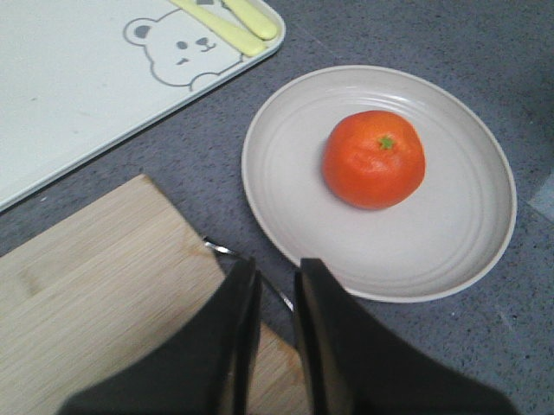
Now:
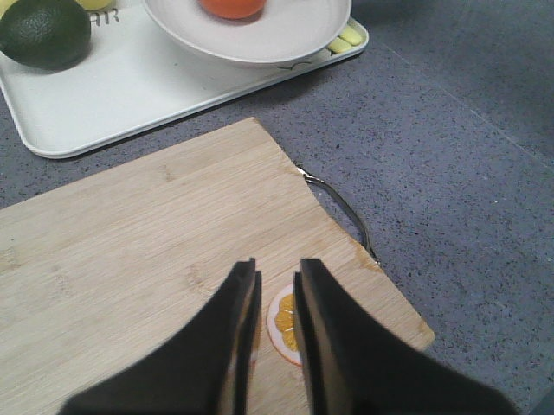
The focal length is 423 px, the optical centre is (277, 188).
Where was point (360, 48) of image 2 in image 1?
[277, 45]
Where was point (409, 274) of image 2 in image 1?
hidden
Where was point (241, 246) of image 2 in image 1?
hidden
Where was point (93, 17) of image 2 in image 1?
out of view
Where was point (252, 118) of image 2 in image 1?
[141, 177]
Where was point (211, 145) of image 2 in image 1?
[89, 228]
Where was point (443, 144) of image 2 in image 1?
hidden
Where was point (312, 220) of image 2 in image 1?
hidden
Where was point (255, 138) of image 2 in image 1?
[148, 207]
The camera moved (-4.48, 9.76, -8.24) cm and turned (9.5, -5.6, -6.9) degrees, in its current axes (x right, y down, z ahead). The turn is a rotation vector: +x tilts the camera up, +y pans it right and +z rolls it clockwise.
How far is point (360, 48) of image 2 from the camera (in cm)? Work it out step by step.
Match in image 1: (277, 45)
Lens distortion: small
Corrected for the turn = (277, 45) rotated by (-9.5, 5.6, 6.9) degrees = (330, 122)
Shift in y = 122 − 48 = 74 px
Pixels from centre = 122 − 188 = -66 px
Depth = (focal length × move down − pixels from centre × move ahead) ÷ shift = (423 × 9.76 − (-66) × (-8.24)) ÷ 74 = (4128.48 − 543.84) ÷ 74 = 3584.64 ÷ 74 = 48.4 cm
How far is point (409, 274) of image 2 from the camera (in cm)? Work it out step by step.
Match in image 1: hidden, so can't triangulate
Depth by eye ≈ 32.6 cm
